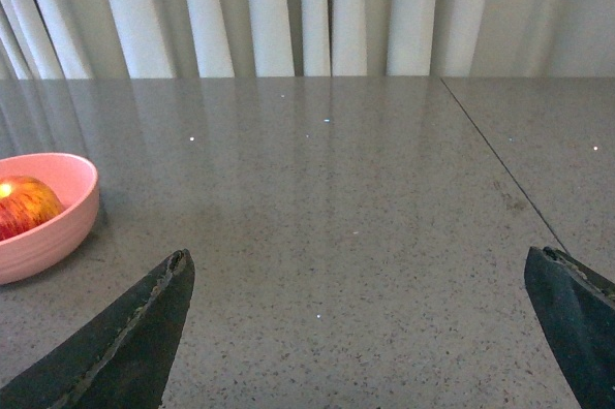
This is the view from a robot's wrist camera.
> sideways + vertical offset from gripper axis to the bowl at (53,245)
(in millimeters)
192 to the left; 123 down
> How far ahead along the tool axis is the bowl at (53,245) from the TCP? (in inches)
5.7
